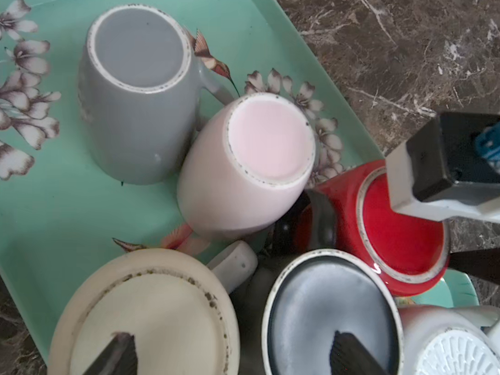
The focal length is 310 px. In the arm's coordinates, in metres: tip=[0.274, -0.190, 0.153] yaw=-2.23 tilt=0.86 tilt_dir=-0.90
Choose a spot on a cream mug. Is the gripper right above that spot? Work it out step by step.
Cream mug: pixel (150, 338)
Going straight down, the gripper lands at: (208, 334)
Offset right in the image ~ -0.024 m
Offset up in the image ~ -0.001 m
Image right, in the arm's axes = (cos(yaw), sin(yaw)) = (cos(-2.23), sin(-2.23)) = (-0.612, -0.790)
Image up, in the arm's axes = (-sin(yaw), cos(yaw)) = (0.790, -0.612)
Move = offset right * image right + offset up * image up = -0.024 * (-0.612, -0.790) + (-0.001) * (0.790, -0.612) = (0.014, 0.020) m
New position = tip + move = (0.274, -0.190) + (0.014, 0.020) = (0.288, -0.170) m
Length of the move = sqrt(0.014**2 + 0.020**2) = 0.024 m
Lined up (within 0.02 m)? 0.024 >= 0.02, so no
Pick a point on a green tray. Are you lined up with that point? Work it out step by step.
Green tray: pixel (45, 205)
Going straight down, the gripper lands at: (208, 334)
Offset right in the image ~ -0.101 m
Offset up in the image ~ 0.072 m
Image right, in the arm's axes = (cos(yaw), sin(yaw)) = (cos(-2.23), sin(-2.23)) = (-0.612, -0.790)
Image up, in the arm's axes = (-sin(yaw), cos(yaw)) = (0.790, -0.612)
Move = offset right * image right + offset up * image up = -0.101 * (-0.612, -0.790) + 0.072 * (0.790, -0.612) = (0.119, 0.036) m
New position = tip + move = (0.274, -0.190) + (0.119, 0.036) = (0.393, -0.154) m
Length of the move = sqrt(0.119**2 + 0.036**2) = 0.124 m
Lined up (within 0.02 m)? 0.124 >= 0.02, so no
